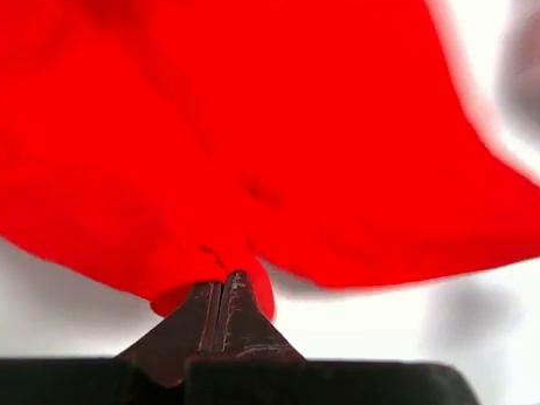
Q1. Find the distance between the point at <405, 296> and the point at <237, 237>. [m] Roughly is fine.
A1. The vector from the point at <405, 296> to the point at <237, 237> has a length of 0.24 metres.

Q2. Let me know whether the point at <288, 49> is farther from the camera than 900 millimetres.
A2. no

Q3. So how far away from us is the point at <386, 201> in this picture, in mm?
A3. Along the camera's viewing axis, the point at <386, 201> is 442 millimetres out.

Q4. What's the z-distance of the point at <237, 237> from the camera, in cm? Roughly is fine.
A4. The point at <237, 237> appears at a camera distance of 40 centimetres.

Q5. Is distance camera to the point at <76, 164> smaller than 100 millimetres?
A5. no

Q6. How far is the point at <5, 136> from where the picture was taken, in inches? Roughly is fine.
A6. The z-distance from the camera to the point at <5, 136> is 12 inches.

